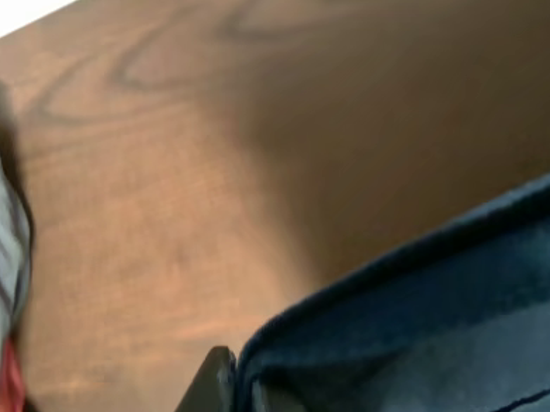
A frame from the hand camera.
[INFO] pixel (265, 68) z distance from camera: 403 mm.
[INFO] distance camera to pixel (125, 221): 391 mm.
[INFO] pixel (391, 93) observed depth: 385 mm.
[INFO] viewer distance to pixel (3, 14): 417 mm.
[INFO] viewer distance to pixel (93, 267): 387 mm.
